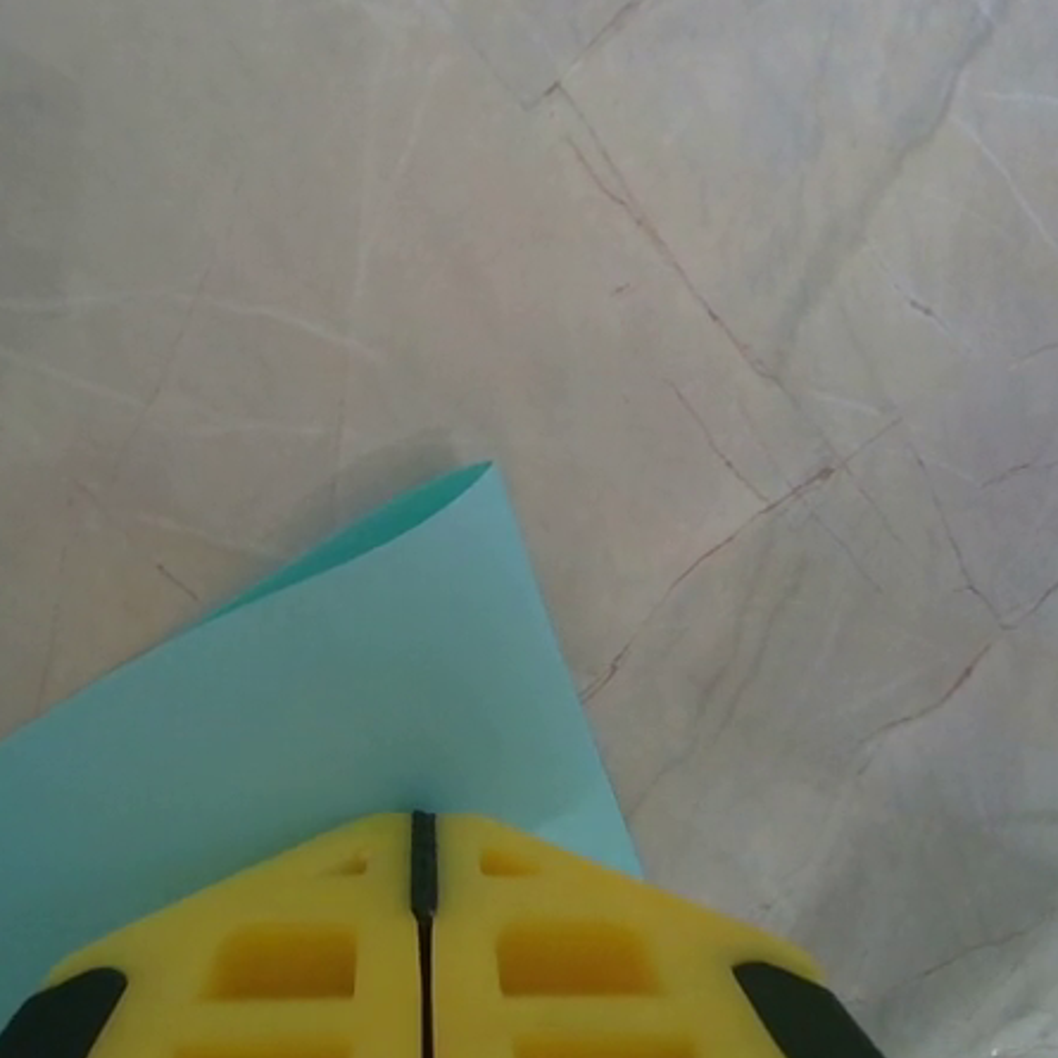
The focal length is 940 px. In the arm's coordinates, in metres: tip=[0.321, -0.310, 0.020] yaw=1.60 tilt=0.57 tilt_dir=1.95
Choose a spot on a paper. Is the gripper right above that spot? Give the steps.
Paper: at (391, 676)
Going straight down, the gripper lands at: (414, 854)
Offset right in the image ~ -0.003 m
Offset up in the image ~ 0.021 m
Image right, in the arm's axes = (cos(yaw), sin(yaw)) = (cos(1.60), sin(1.60)) = (-0.029, 1.000)
Image up, in the arm's axes = (-sin(yaw), cos(yaw)) = (-1.000, -0.029)
Move = offset right * image right + offset up * image up = -0.003 * (-0.029, 1.000) + 0.021 * (-1.000, -0.029) = (-0.021, -0.004) m
Target = tip + move = (0.321, -0.310) + (-0.021, -0.004) = (0.300, -0.314) m
Length of the move = sqrt((-0.021)**2 + (-0.004)**2) = 0.021 m
Lined up (within 0.02 m)? 0.021 >= 0.02, so no
